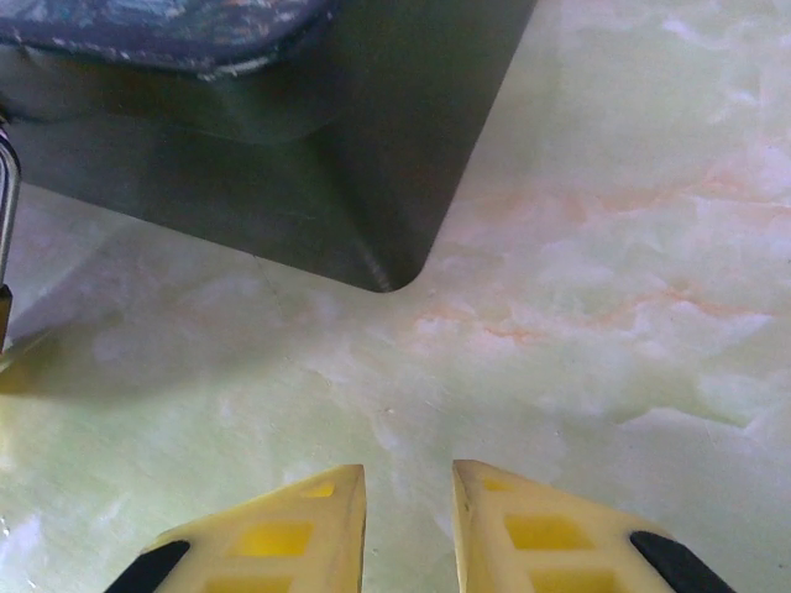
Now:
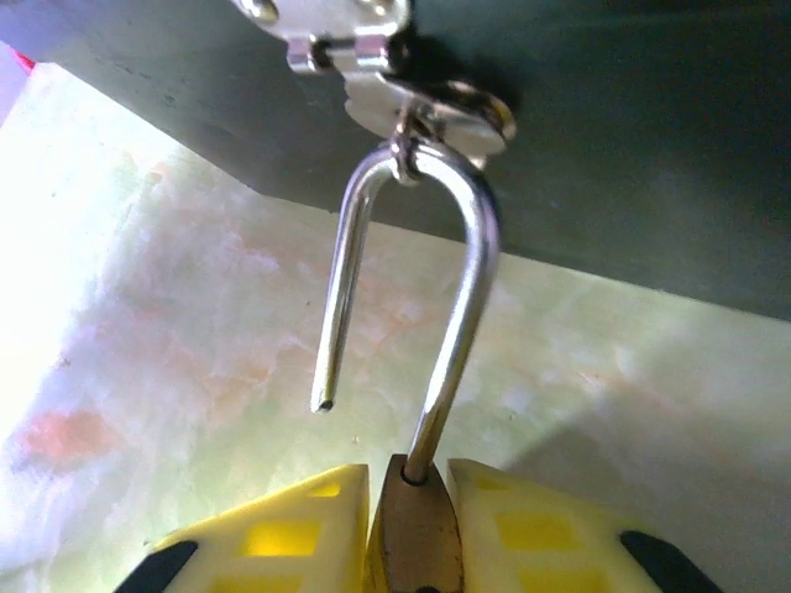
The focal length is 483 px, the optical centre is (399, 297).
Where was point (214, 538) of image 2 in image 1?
on the gripper
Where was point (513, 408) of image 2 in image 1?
[84, 290]
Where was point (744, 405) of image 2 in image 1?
[181, 278]
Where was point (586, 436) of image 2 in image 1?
[114, 300]
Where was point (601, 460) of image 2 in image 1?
[117, 311]
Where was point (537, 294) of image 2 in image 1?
[112, 229]
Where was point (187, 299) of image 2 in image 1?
out of view
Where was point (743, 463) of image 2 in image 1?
[172, 303]
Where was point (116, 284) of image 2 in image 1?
out of view
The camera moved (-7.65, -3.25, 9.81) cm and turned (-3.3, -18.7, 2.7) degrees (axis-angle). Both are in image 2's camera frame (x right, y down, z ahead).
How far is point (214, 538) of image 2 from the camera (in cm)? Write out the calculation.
Match in image 1: it moves with the camera, so can't triangulate
Depth by eye ≈ 6.5 cm
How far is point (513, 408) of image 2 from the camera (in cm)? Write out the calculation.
Match in image 1: (84, 290)
Lens distortion: small
With the camera's turn undone = (84, 290) rotated by (3.3, 18.7, -2.7) degrees = (274, 274)
Disparity in x = 274 - 513 = -239 px
Pixels from centre = 274 - 399 = -125 px
Depth = (focal length * move right - pixels from centre * move ahead) / disparity = (483 * (-7.65) - (-125) * 9.81) / (-239) = (-3694.95 - (-1226.25)) / (-239) = -2468.7 / (-239) = 10.3 cm
